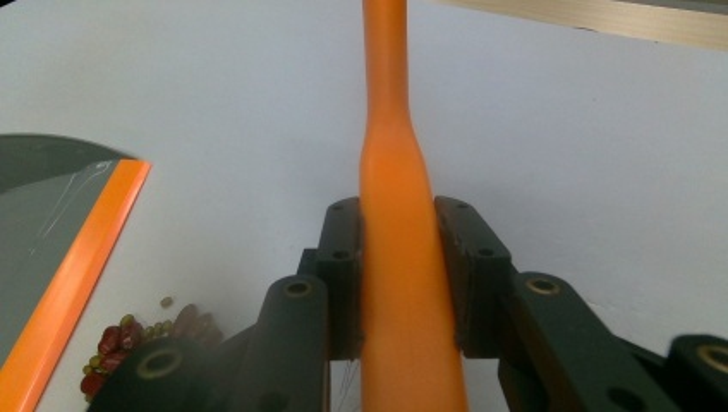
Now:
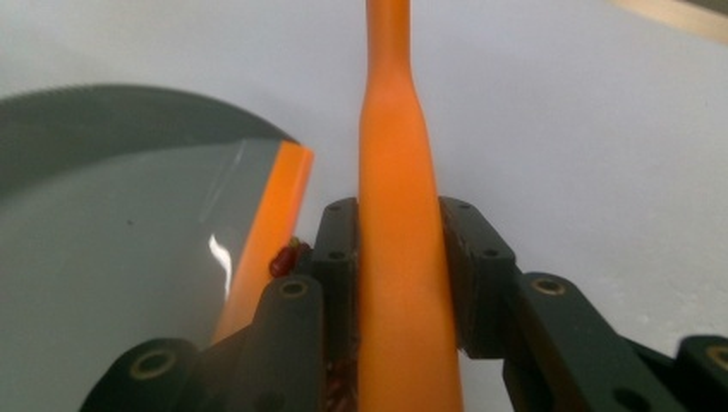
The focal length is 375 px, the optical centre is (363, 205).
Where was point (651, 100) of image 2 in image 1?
[534, 101]
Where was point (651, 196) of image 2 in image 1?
[523, 204]
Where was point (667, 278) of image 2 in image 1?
hidden
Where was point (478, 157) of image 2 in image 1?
[338, 191]
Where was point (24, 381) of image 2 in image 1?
out of view
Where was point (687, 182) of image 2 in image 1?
[566, 183]
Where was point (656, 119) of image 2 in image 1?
[538, 120]
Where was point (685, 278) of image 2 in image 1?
hidden
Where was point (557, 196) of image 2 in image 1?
hidden
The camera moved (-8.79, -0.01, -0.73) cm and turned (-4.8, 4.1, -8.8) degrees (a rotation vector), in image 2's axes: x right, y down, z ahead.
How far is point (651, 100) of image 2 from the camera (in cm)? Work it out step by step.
Match in image 1: (534, 101)
Lens distortion: small
With the camera's turn undone = (534, 101) rotated by (4.8, -4.1, 8.8) degrees = (522, 96)
Parallax in x = 522 - 651 = -129 px
Pixels from centre = 522 - 363 = 159 px
Depth = (focal length * move right - pixels from centre * move ahead) / parallax = (375 * (-8.79) - 159 * (-0.73)) / (-129) = (-3296.25 - (-116.07)) / (-129) = -3180.18 / (-129) = 24.7 cm
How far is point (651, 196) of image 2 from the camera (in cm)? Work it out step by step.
Match in image 1: (523, 204)
Lens distortion: small
With the camera's turn undone = (523, 204) rotated by (4.8, -4.1, 8.8) degrees = (493, 195)
Parallax in x = 493 - 651 = -158 px
Pixels from centre = 493 - 363 = 130 px
Depth = (focal length * move right - pixels from centre * move ahead) / parallax = (375 * (-8.79) - 130 * (-0.73)) / (-158) = (-3296.25 - (-94.9)) / (-158) = -3201.35 / (-158) = 20.3 cm
